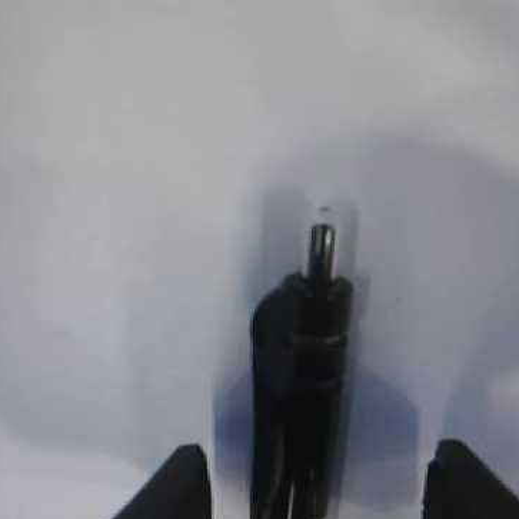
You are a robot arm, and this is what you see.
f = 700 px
Homework: in the wrist camera image, how far above or below the gripper axis is the black click pen seen at column 302, row 320 (inches)? Format: JSON Count down as positive. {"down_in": -1.1}
How much distance separates the camera from the black click pen seen at column 302, row 320 (inches)? Format: JSON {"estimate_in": 4.3}
